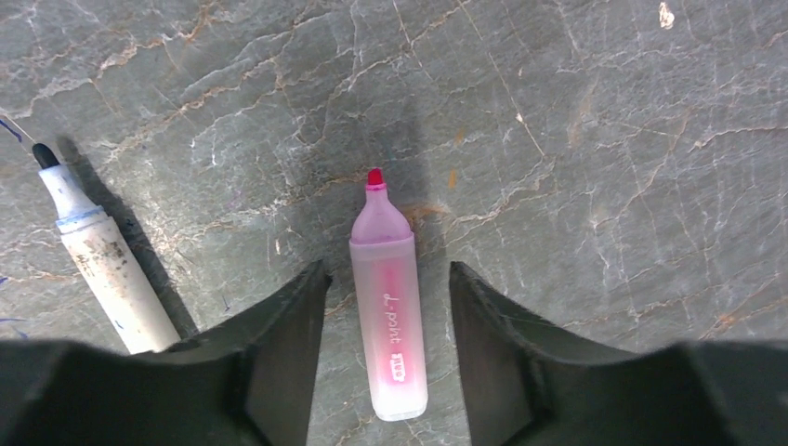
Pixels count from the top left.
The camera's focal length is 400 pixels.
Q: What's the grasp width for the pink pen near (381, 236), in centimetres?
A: 2.3
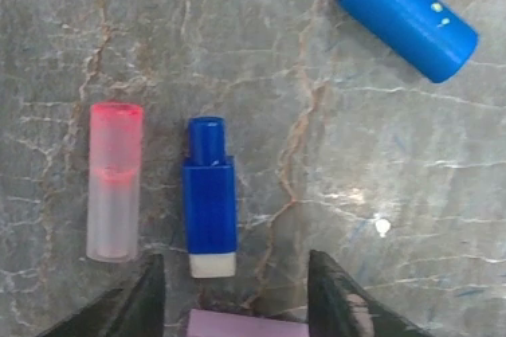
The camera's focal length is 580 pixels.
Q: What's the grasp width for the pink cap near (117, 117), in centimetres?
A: 1.2
